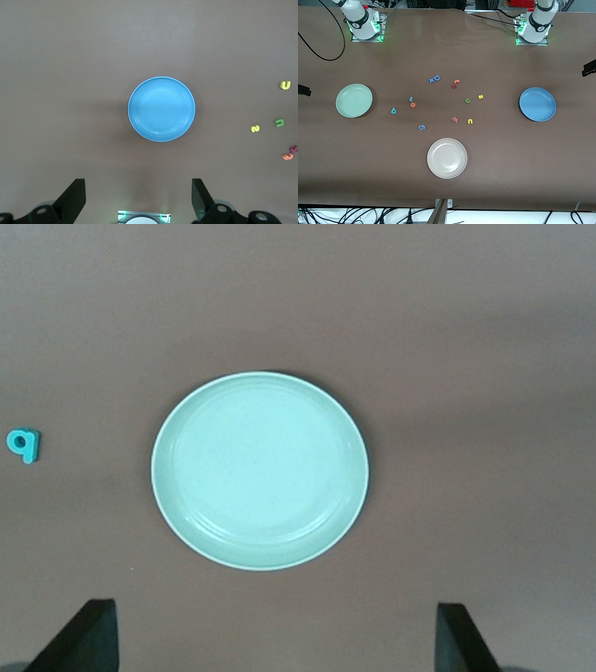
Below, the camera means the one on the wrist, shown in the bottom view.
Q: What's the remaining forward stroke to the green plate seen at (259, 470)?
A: 35.5 cm
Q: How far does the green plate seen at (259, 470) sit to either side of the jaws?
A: 4.1 cm left
